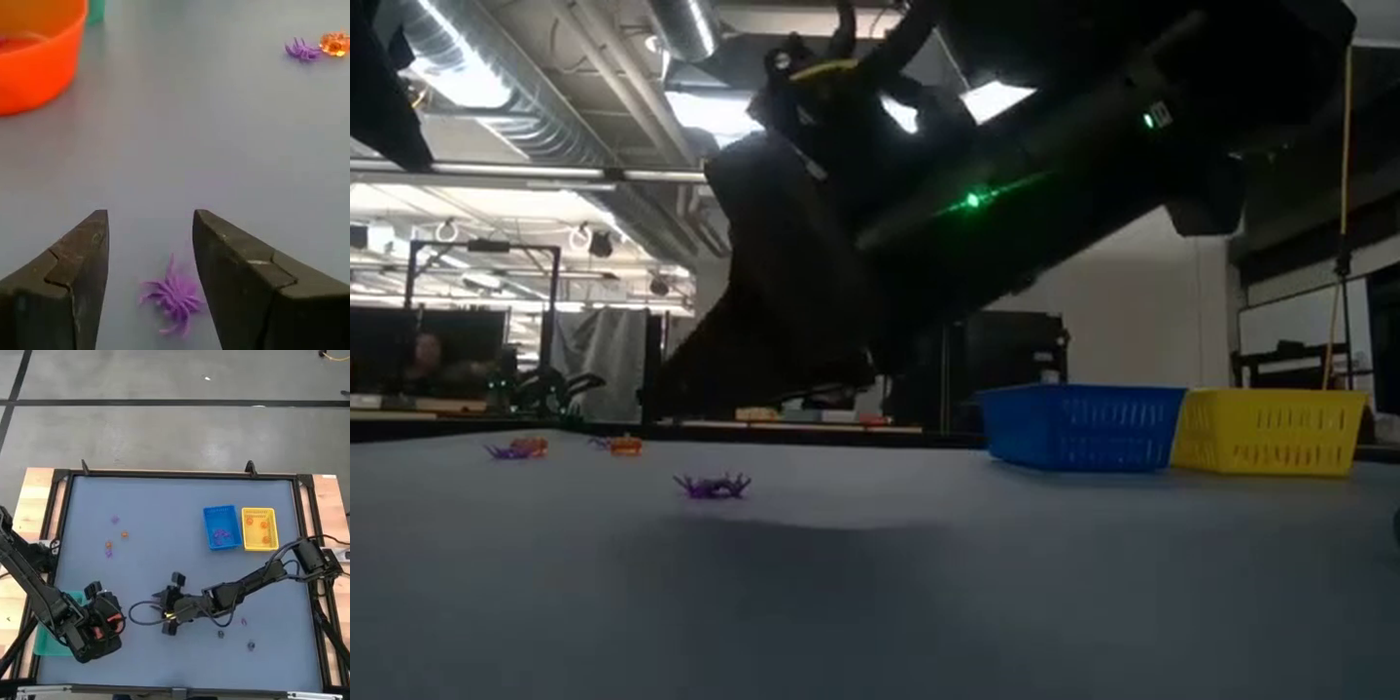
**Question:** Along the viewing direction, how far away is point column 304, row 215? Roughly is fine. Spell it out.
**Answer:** Seven inches.

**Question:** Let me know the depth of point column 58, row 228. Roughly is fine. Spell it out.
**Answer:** Five inches.

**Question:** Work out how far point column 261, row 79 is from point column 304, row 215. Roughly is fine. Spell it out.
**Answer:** Five inches.

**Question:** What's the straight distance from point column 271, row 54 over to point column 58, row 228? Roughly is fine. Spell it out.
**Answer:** Nine inches.

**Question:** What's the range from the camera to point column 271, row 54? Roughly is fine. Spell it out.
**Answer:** Eleven inches.

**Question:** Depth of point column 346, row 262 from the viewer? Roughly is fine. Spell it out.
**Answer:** Six inches.

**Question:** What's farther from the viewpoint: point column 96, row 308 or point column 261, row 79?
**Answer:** Point column 261, row 79.

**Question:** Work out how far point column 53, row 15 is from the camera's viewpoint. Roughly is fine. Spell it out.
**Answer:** Eight inches.

